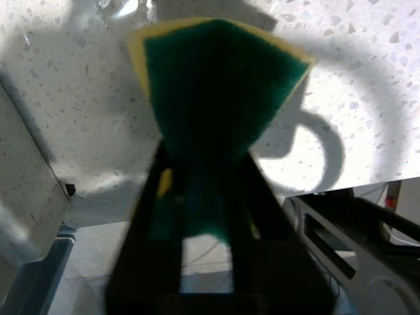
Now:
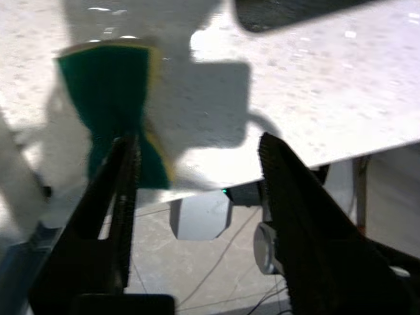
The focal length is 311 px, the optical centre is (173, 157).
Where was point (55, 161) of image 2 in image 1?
[77, 155]
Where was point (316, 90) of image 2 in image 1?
out of view
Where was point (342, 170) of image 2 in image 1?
hidden
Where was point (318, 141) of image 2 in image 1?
out of view
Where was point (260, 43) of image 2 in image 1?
[385, 6]
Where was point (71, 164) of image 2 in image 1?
[97, 159]
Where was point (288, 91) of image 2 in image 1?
[409, 79]
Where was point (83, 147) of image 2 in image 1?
[114, 141]
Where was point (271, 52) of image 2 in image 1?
[399, 21]
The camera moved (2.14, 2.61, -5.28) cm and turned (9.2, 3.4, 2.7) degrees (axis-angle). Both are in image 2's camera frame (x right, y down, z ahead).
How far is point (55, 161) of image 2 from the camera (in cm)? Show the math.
Match in image 1: (77, 155)
Lens distortion: small
Without the rotation = (77, 155) rotated by (-9.2, -3.4, -2.7) degrees = (56, 211)
Parallax in y = 211 - 161 = 50 px
Pixels from centre = 211 - 157 = 54 px
Depth = (focal length * move down - pixels from centre * move ahead) / parallax = (311 * 2.61 - 54 * (-5.28)) / 50 = (811.71 - (-285.12)) / 50 = 1096.83 / 50 = 21.9 cm
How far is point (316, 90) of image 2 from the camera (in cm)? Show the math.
Match in image 1: out of view, so can't triangulate
Estimated depth ~ 20.1 cm
